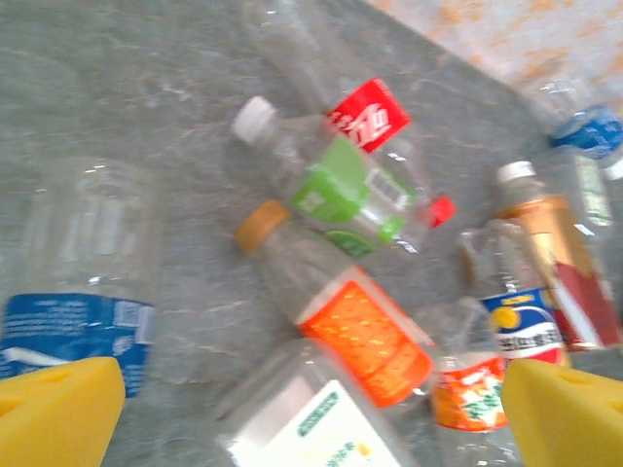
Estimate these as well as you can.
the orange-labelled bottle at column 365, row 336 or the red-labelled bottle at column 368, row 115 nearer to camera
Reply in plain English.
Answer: Going with the orange-labelled bottle.
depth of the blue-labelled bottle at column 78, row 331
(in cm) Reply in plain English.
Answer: Approximately 17.0 centimetres.
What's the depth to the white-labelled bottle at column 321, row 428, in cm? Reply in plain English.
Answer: The white-labelled bottle at column 321, row 428 sits about 20.9 centimetres away.
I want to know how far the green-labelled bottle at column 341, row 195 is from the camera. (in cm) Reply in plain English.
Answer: Somewhere near 26.0 centimetres.
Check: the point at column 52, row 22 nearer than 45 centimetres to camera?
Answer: Yes
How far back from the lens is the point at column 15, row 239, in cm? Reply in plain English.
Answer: Roughly 22.0 centimetres from the viewpoint.
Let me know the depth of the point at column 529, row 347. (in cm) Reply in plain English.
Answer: The point at column 529, row 347 sits about 29.3 centimetres away.
